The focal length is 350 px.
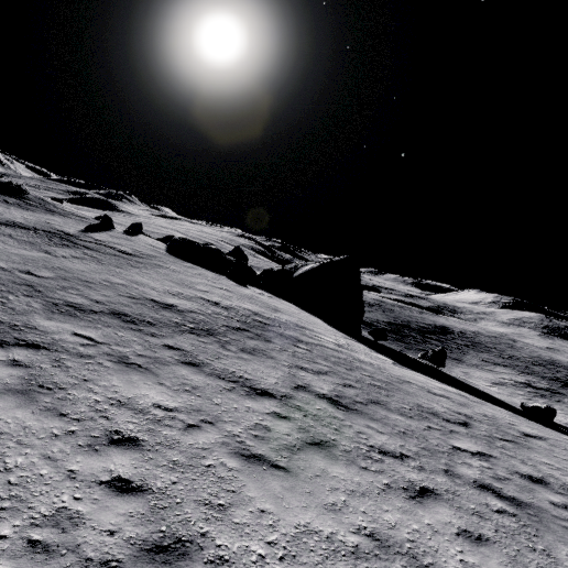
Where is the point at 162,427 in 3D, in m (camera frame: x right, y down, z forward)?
(-2.29, 2.68, 6.64)

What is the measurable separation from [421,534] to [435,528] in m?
0.42

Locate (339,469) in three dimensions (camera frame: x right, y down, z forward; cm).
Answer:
(107, 362, 714)

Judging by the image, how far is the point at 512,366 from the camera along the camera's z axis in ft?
188

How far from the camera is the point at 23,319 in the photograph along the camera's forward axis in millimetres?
9346

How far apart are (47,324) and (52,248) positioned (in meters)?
12.5

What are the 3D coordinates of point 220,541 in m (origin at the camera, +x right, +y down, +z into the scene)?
(-0.83, 3.31, 4.69)

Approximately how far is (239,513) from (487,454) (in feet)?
25.7

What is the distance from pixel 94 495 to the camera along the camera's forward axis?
4708 millimetres

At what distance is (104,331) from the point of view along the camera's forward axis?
10.3 meters

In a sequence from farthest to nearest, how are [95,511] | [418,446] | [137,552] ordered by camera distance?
[418,446], [95,511], [137,552]

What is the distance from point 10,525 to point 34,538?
1.11 ft

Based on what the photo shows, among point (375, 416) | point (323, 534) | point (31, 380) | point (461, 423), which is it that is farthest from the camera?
point (461, 423)

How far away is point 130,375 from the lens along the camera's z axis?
8.17 m

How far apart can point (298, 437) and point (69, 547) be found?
4.74m

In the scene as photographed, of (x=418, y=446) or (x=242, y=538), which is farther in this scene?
(x=418, y=446)

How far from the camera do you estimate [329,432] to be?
8492 millimetres

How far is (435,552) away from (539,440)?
29.9ft

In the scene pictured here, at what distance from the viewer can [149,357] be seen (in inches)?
374

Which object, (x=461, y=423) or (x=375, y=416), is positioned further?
(x=461, y=423)

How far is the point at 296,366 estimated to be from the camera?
1246 centimetres

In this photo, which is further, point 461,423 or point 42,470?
point 461,423

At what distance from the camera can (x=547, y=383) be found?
52.7 meters
